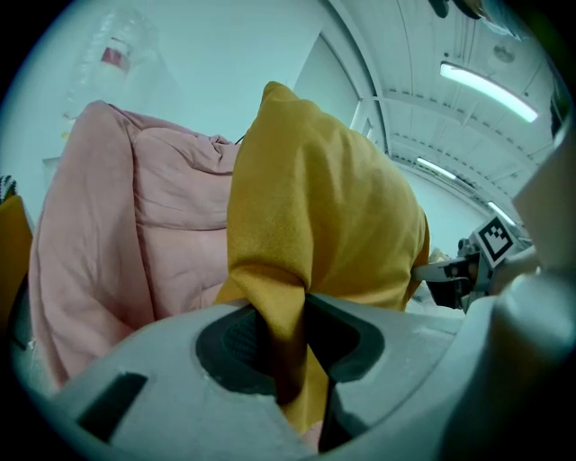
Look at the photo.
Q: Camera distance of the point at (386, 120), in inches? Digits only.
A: 85.9
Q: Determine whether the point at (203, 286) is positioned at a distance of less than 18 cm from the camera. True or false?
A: False
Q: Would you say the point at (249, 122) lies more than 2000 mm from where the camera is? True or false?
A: False
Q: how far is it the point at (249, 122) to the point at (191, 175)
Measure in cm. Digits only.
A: 88.2
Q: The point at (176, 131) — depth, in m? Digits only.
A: 0.207
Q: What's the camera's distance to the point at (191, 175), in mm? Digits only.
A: 237
